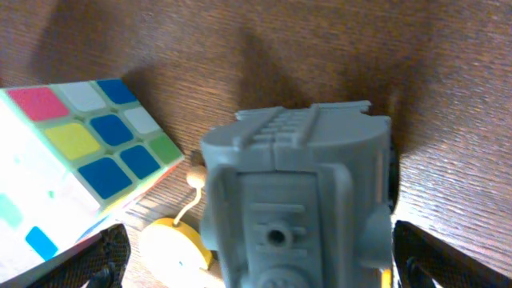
Q1. In the end effector frame, what up/down move lines me up with the puzzle cube (centimeters)?
A1. up 2.6 cm

Q2. Does the puzzle cube appear on the right-hand side relative to the gripper? Reply YES or NO.
A2. NO

Q3. Along the approach direction, how far must the gripper still advance to reach the puzzle cube (centimeters)?
A3. approx. 1.9 cm

